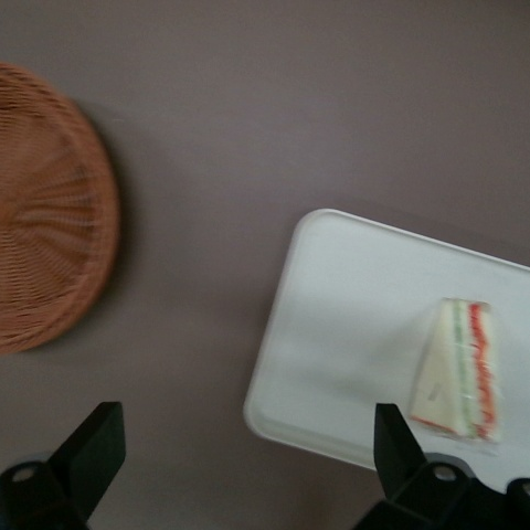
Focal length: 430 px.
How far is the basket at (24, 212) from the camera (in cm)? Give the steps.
Physical size ≈ 27.3 cm
Opposite edges: (23, 70), (23, 349)
Size in pixels = 349 - 70 = 279 px
Distance = focal length × physical size / size in pixels = 430 × 27.3 / 279 = 42.1 cm
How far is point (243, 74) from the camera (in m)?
0.447
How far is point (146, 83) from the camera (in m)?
0.454
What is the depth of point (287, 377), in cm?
48.1
